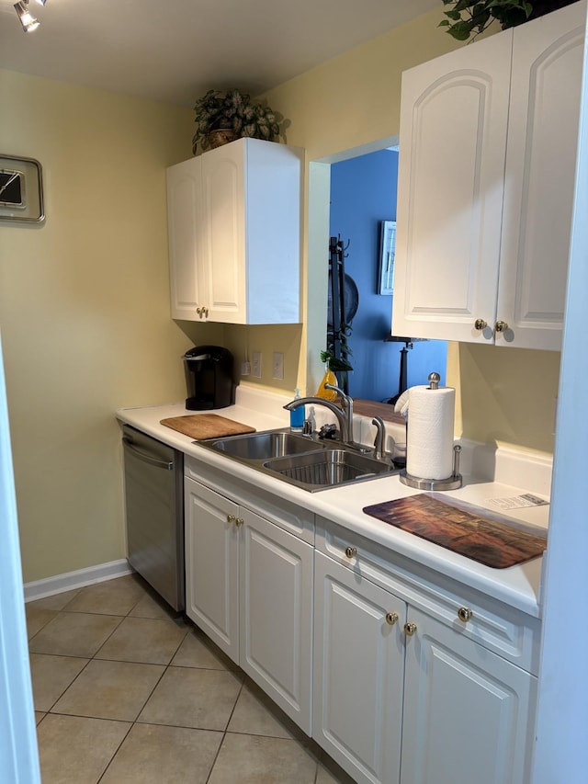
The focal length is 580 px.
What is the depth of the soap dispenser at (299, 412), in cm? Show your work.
Edge pixels: (297, 388), (297, 430)
Real size ≈ 18.4 cm
Size in the image = 430 − 388 = 42 px
Depth = focal length × real size ÷ size in the image = 580 × 18.4 ÷ 42 = 254.1 cm
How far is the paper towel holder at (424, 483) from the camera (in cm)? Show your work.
Edge pixels: (399, 480), (461, 448)
Real size ≈ 21.5 cm
Size in the image = √((461 − 399)² + (480 − 448)²) = 70 px
Depth = focal length × real size ÷ size in the image = 580 × 21.5 ÷ 70 = 178.1 cm
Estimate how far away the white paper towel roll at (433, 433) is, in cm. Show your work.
Edge pixels: (430, 388), (428, 481)
Real size ≈ 28.1 cm
Size in the image = √((430 − 428)² + (481 − 388)²) = 93 px
Depth = focal length × real size ÷ size in the image = 580 × 28.1 ÷ 93 = 175.2 cm
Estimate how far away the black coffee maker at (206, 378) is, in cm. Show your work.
Edge pixels: (209, 345), (209, 410)
Real size ≈ 33.8 cm
Size in the image = 410 − 345 = 65 px
Depth = focal length × real size ÷ size in the image = 580 × 33.8 ÷ 65 = 301.6 cm
